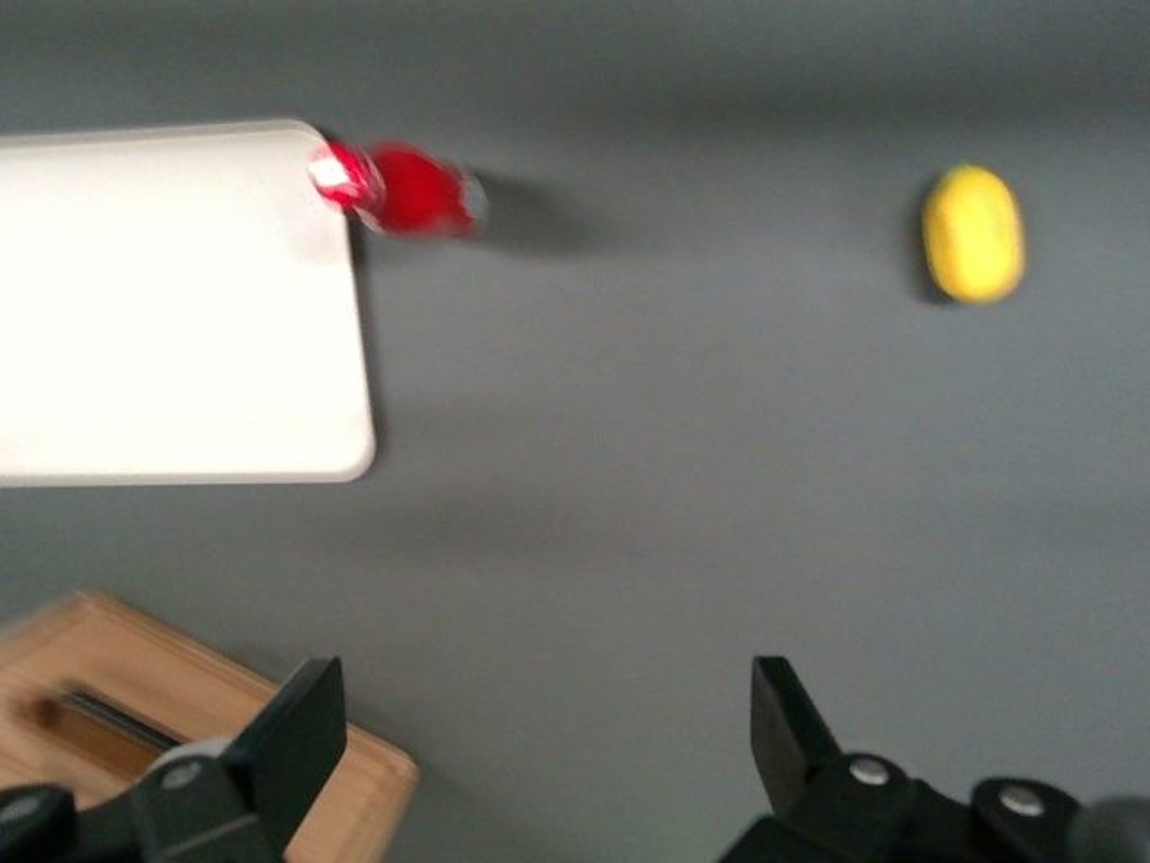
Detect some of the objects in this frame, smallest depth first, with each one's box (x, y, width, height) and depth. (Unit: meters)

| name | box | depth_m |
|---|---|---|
| red bottle | [309, 142, 178, 95] | 0.363 |
| yellow oval object | [922, 165, 102, 139] | 0.437 |
| white tray | [0, 120, 374, 365] | 0.531 |
| wooden box | [0, 593, 417, 270] | 0.578 |

